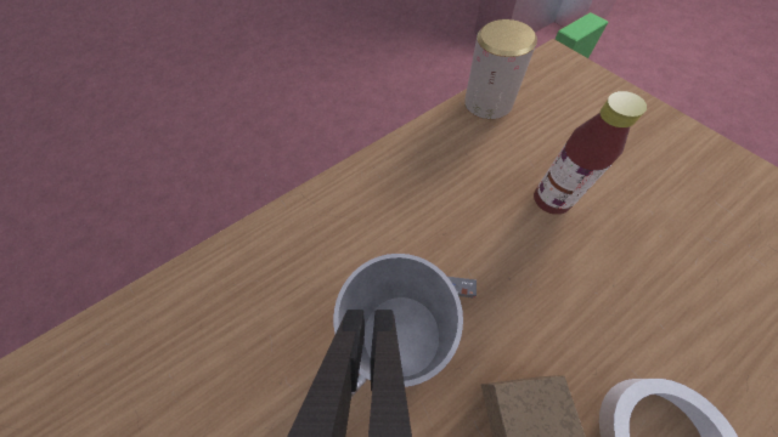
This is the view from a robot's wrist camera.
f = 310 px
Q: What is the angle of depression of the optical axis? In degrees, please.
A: ~62°
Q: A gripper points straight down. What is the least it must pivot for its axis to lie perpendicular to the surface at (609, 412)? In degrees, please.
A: ~89°
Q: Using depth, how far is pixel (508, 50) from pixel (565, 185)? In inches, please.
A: ~7.0 in
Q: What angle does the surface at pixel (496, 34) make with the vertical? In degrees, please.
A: ~90°
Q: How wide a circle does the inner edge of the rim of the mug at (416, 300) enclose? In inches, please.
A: ~3.5 in
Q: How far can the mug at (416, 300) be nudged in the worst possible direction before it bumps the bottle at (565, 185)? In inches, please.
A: ~7.4 in
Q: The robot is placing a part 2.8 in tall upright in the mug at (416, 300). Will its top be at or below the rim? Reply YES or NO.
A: YES
